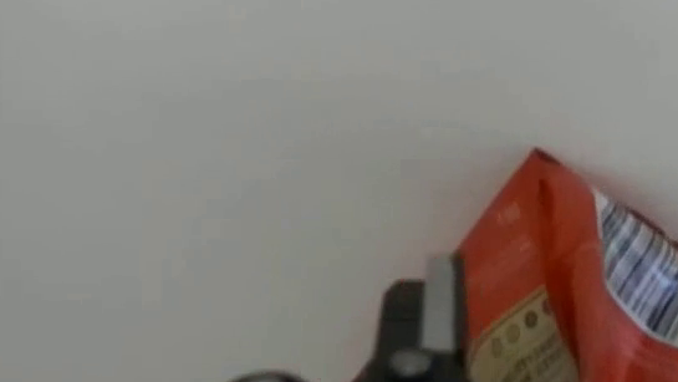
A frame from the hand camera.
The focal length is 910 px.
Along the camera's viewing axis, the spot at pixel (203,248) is 28 centimetres out.
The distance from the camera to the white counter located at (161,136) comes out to 26 centimetres.
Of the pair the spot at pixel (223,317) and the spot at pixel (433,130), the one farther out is the spot at pixel (223,317).
